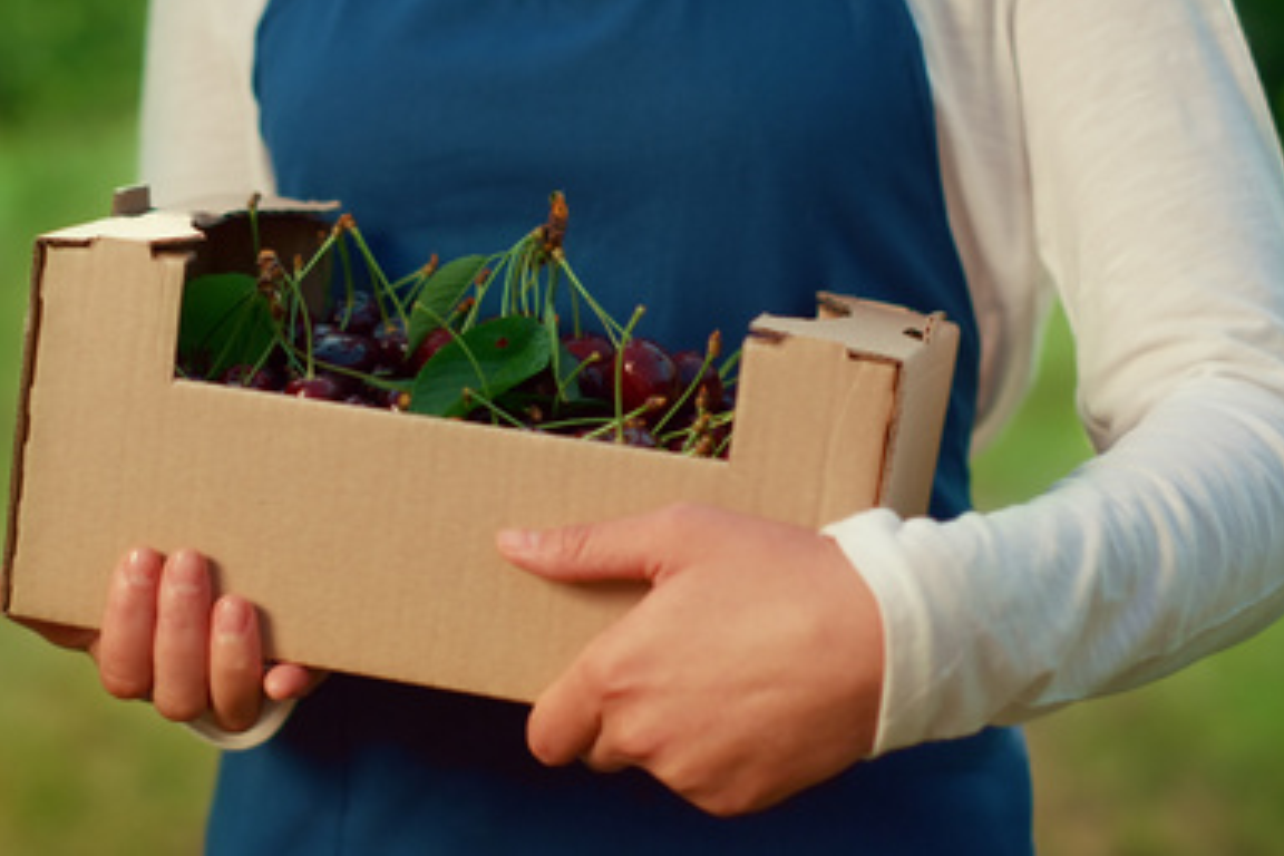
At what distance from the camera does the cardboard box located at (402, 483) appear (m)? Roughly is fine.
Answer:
1.24 m
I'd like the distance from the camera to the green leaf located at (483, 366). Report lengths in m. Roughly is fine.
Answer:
1.27 m
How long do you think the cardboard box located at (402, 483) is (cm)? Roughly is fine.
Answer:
39 cm
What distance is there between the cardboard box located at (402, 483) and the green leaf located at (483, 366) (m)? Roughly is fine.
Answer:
0.07 m
